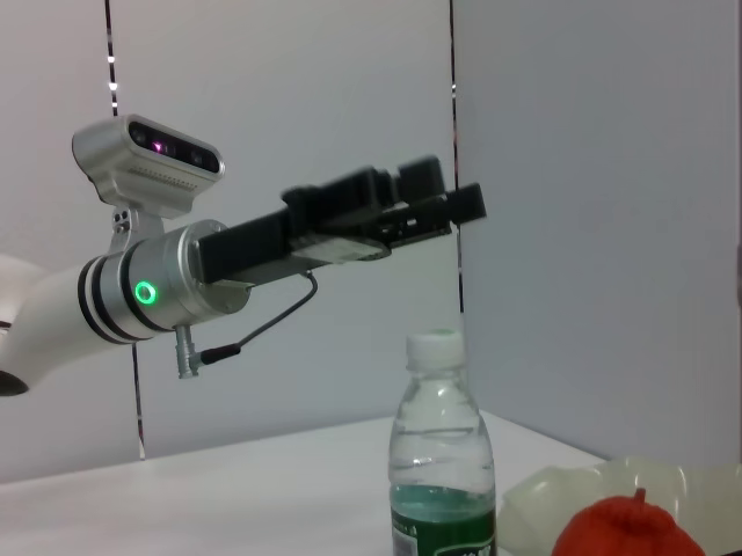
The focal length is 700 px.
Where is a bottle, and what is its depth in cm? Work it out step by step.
Location: (442, 466)
Edge pixels: (390, 444), (490, 442)
Span in pixels = sqrt((490 - 390)^2 + (444 - 442)^2) = 100 px
Real span: about 5.6 cm
Distance from the camera = focal length * real span / span in pixels = 700 * 5.6 / 100 = 39.2 cm
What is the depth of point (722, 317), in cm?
57.0
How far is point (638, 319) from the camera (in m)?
0.65
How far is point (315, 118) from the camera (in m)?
0.83
